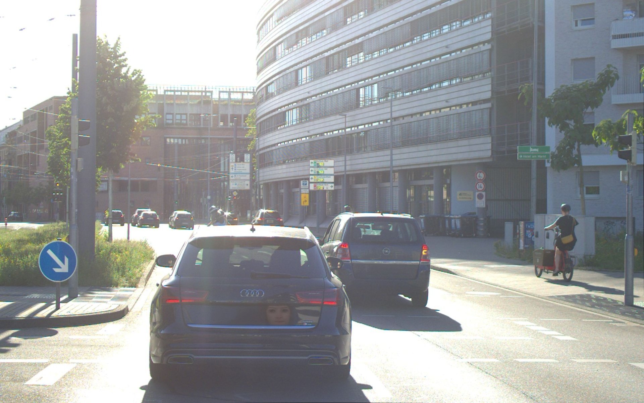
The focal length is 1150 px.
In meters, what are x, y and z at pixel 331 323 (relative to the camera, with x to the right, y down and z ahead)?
(0.10, 1.03, 9.45)

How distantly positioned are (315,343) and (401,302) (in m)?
9.91

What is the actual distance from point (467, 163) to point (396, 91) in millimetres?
12917

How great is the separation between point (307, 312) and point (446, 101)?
205 ft

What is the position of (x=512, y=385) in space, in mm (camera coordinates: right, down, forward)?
(1847, 1793, 11029)

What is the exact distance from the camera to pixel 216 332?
9.34m

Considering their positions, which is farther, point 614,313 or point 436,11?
point 436,11

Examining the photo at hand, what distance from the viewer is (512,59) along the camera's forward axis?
212ft

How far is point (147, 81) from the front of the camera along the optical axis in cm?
3522

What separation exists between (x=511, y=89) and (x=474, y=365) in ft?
174

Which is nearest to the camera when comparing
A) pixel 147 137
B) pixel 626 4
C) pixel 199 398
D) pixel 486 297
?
pixel 199 398

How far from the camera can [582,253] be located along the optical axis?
2639cm

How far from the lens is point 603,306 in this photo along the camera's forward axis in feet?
74.0

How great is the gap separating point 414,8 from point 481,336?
61.8 m

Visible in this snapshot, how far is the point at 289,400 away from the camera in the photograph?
9.74 metres

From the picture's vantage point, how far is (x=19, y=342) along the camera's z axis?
14361mm

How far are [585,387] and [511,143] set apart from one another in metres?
54.1

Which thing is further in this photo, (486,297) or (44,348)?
(486,297)

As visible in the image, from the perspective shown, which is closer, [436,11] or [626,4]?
[626,4]

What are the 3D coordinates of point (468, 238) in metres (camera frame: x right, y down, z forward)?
(8.59, 2.39, 66.47)

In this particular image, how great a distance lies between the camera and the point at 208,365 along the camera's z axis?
9.26 meters

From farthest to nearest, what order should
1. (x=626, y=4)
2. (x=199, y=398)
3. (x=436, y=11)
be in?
(x=436, y=11), (x=626, y=4), (x=199, y=398)

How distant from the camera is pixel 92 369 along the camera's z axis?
11.6 m
